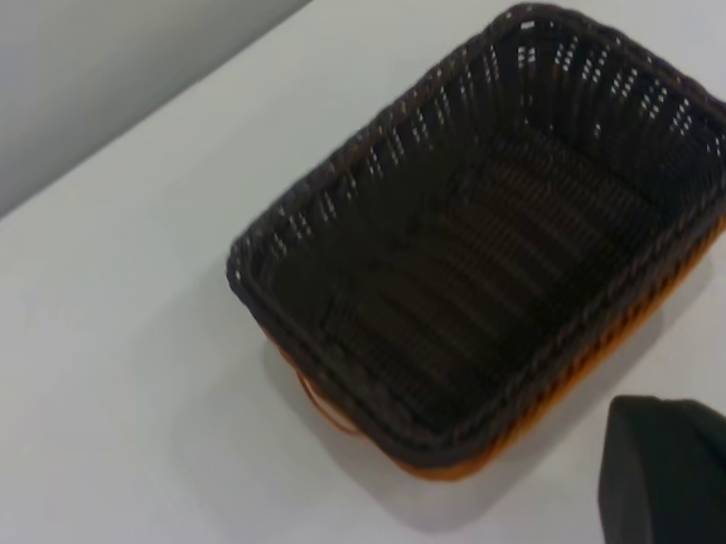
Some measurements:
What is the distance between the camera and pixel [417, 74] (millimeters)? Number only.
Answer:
716
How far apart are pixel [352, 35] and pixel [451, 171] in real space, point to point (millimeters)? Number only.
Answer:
221
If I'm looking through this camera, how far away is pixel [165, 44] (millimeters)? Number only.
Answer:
746
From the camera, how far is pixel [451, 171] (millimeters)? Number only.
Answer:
610
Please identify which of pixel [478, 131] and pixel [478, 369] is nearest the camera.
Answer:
pixel [478, 369]
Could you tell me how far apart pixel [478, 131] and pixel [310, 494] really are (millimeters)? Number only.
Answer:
306
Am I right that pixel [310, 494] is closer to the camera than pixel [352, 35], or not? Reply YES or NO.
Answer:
YES
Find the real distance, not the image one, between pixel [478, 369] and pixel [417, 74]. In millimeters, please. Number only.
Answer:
312
